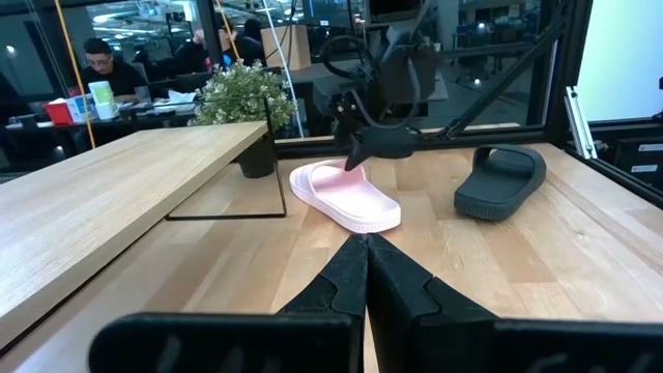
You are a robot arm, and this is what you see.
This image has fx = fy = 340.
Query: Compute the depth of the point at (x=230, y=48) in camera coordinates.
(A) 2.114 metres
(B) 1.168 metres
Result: (B) 1.168 metres
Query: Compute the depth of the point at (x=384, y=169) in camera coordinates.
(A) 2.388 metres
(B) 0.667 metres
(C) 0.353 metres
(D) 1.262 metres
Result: (B) 0.667 metres
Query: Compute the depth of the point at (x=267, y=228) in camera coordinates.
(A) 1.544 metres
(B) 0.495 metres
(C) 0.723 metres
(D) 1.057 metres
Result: (B) 0.495 metres
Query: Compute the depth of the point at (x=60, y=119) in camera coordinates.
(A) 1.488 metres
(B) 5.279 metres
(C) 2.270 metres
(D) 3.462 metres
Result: (C) 2.270 metres
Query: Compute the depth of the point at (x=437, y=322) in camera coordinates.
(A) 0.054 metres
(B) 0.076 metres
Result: (A) 0.054 metres
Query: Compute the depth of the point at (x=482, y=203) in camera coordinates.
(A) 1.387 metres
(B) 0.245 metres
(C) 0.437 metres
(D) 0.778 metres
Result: (C) 0.437 metres
